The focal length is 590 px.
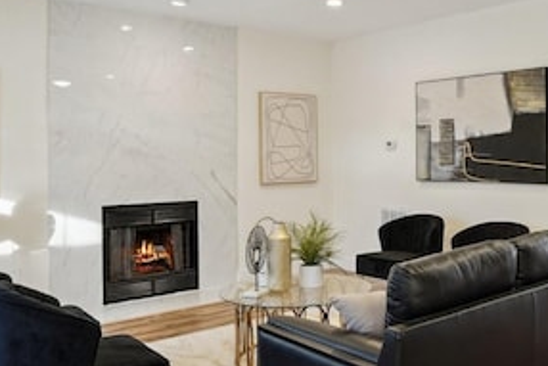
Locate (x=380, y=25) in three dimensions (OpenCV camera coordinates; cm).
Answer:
(117, -171, 631)

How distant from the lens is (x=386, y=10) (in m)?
5.63

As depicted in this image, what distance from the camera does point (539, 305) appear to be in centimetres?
247

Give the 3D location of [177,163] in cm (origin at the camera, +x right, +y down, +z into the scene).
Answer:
(-90, -19, 617)

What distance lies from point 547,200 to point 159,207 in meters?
3.64

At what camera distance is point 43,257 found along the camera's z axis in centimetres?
553

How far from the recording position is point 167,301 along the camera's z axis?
6.05 metres

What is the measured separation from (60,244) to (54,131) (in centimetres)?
97

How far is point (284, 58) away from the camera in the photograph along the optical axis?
6.84 metres

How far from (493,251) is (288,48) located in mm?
4867

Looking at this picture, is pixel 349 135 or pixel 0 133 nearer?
pixel 0 133

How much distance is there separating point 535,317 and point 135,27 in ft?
15.4

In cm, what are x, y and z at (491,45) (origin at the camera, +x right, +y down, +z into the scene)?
(206, -131, 531)

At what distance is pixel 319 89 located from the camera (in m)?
7.16

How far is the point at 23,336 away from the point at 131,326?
114 inches

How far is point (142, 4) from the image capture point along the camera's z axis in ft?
18.5

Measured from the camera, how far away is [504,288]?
245 cm

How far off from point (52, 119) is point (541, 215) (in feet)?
14.2

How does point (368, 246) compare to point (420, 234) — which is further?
point (368, 246)

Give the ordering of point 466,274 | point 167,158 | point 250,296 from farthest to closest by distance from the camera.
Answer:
1. point 167,158
2. point 250,296
3. point 466,274

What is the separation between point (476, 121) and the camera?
5452 mm

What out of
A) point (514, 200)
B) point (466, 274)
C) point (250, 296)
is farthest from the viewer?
point (514, 200)

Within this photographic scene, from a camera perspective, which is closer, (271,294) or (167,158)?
(271,294)
